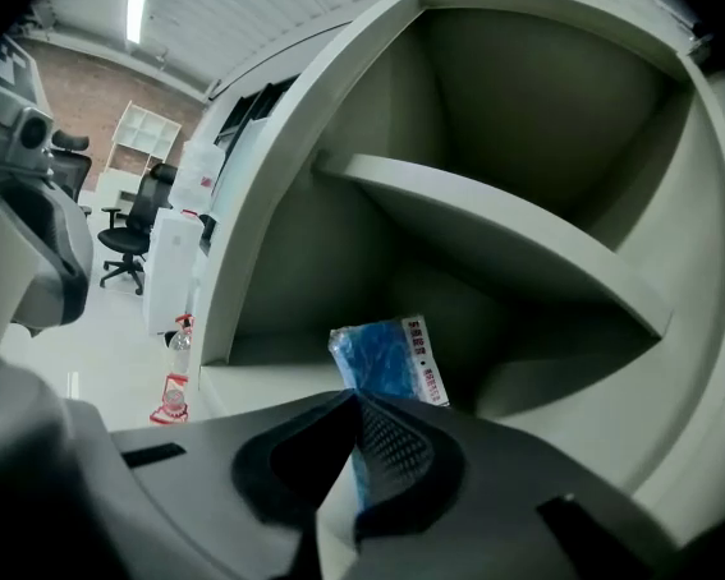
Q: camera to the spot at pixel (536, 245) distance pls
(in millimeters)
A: 86 mm.
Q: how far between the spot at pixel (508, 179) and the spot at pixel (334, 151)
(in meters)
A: 0.422 m.
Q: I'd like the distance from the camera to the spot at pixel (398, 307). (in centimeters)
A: 47.8 cm.
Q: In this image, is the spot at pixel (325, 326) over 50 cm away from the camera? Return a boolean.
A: False
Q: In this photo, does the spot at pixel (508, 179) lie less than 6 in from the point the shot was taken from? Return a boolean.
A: False
